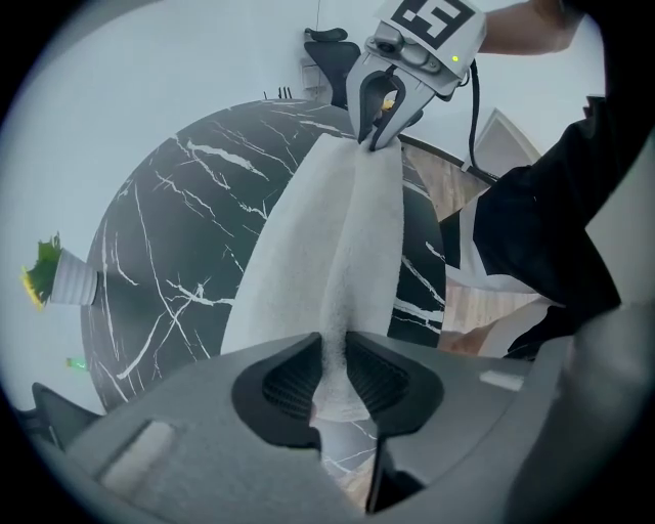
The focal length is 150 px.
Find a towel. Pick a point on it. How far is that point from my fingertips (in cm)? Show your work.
Where the fingertips would meet: at (340, 329), depth ~ 11.0 cm
Towel: at (323, 266), depth ~ 13.0 cm
Forward = object depth - fingertip depth = 13.0 - 11.0 = 2.0 cm
Right of the fingertips ~ -1.3 cm
Down from the fingertips ~ -4.7 cm
Distance = sqrt(forward**2 + right**2 + down**2) = sqrt(2.0**2 + (-1.3)**2 + (-4.7)**2) = 5.3 cm
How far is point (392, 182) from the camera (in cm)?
15.4
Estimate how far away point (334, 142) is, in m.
0.192
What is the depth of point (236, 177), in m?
0.172
